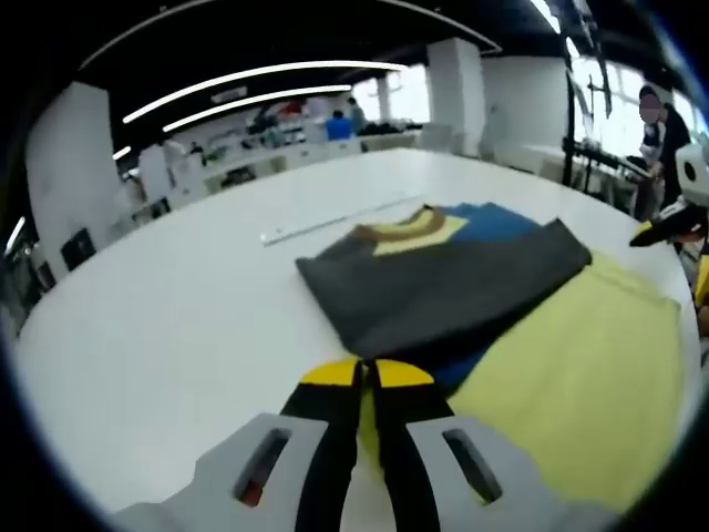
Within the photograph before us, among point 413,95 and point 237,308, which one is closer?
point 237,308

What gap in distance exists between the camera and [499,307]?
0.16 m

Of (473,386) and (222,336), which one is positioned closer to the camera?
(473,386)

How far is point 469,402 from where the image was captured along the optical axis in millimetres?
108

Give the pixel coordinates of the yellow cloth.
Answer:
[565,377]

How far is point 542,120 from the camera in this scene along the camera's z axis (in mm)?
2540

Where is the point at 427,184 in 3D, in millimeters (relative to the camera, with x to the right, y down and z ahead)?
(136, -163, 475)

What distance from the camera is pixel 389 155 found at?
0.87 m

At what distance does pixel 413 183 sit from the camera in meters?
0.49

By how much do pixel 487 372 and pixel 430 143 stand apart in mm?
2562

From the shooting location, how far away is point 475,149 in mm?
3388

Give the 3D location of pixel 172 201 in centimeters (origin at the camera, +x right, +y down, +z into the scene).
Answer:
(-163.7, -50.7, 147.9)

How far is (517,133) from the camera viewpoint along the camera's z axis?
10.014 ft

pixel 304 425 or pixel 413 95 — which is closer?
pixel 304 425

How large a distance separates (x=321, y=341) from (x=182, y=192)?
2.12 m

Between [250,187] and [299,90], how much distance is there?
19.495ft

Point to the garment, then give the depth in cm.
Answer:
[443, 283], 19.3 cm

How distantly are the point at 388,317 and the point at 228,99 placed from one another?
6605 mm

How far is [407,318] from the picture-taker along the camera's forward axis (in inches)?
6.35
